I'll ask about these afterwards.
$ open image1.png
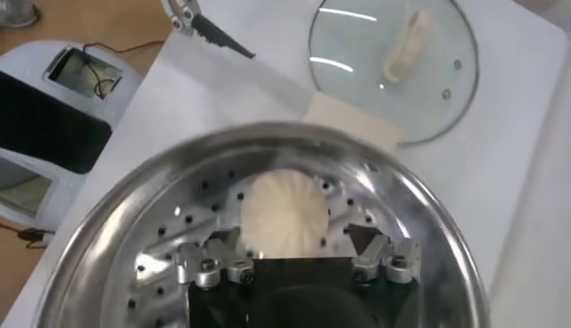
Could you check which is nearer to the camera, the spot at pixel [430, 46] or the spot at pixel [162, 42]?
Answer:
the spot at pixel [430, 46]
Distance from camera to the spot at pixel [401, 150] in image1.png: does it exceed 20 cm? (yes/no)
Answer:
yes
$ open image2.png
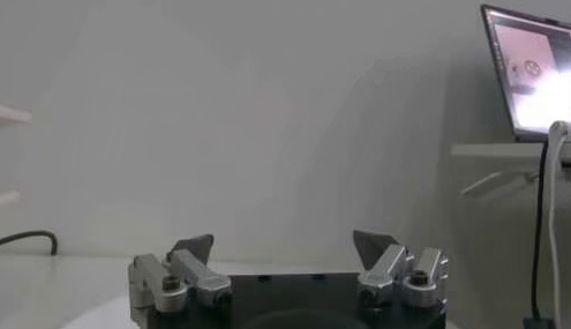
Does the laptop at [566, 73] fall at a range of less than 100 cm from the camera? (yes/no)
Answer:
yes
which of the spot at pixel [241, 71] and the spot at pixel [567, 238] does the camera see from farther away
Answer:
the spot at pixel [567, 238]
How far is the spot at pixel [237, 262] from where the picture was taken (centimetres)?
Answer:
60.8 cm
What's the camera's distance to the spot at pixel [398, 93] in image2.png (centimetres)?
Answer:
67.1 cm
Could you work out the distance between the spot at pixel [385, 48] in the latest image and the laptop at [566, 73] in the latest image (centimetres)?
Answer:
30.5 cm
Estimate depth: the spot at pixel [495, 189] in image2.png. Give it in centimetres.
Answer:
56.3 cm
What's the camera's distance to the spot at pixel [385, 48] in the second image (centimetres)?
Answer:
66.1 cm
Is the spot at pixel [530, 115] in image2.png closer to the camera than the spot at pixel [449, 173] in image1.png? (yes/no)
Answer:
no
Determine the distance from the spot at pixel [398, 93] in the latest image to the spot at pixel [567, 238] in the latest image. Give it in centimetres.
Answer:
43.1 cm
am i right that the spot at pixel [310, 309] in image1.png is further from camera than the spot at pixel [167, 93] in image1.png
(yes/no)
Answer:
no
